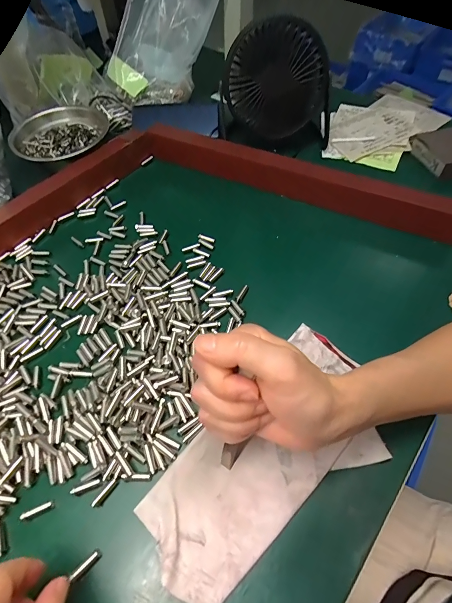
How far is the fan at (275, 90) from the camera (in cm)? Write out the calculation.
Endpoints: (274, 15), (274, 142)
Real size ~ 17.2 cm
Size in pixels = 142 - 15 = 127 px
Focal length ~ 330 px
Depth = focal length * real size / size in pixels = 330 * 17.2 / 127 = 44.7 cm
